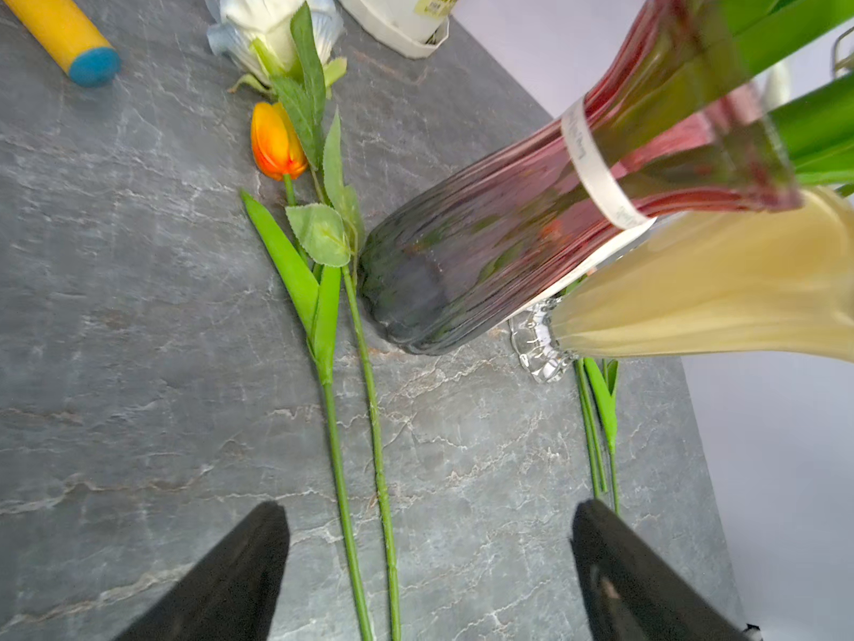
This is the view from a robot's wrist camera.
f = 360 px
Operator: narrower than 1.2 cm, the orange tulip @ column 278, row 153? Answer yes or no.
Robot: No.
